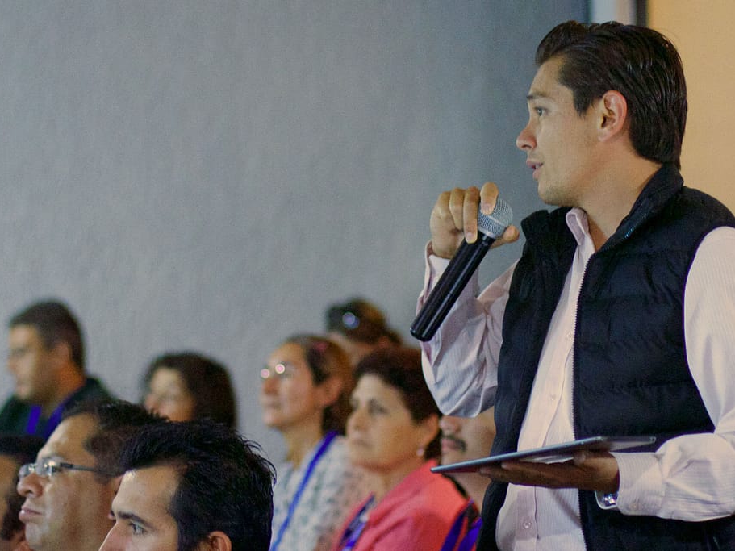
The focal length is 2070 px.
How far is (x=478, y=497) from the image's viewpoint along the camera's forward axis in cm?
568

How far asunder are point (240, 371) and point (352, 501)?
1.86 m

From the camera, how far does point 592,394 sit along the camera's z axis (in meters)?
3.05

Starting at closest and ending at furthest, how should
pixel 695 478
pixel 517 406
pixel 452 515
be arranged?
pixel 695 478
pixel 517 406
pixel 452 515

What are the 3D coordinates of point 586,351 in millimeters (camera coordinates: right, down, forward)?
(326, 113, 3089)

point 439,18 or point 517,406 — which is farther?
point 439,18

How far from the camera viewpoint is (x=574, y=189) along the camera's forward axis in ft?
10.9

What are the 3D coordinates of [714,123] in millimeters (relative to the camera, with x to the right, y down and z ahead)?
(885, -389, 5292)

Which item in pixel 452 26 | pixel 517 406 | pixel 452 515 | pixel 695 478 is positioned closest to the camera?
pixel 695 478

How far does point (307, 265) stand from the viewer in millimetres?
8083

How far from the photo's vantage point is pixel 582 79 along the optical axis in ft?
11.0

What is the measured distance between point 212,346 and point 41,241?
0.78 m

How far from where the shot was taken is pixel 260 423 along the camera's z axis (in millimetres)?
8167

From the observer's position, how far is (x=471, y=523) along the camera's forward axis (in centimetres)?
511

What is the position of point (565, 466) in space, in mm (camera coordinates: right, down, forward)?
(252, 243, 2640)

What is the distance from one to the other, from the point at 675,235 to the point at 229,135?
513 centimetres

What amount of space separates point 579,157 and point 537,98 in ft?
0.58

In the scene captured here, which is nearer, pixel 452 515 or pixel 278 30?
pixel 452 515

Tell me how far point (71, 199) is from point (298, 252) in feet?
2.96

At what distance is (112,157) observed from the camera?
8.04m

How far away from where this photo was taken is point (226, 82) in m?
8.07

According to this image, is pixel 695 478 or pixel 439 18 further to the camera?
pixel 439 18

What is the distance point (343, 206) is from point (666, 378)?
4968 mm
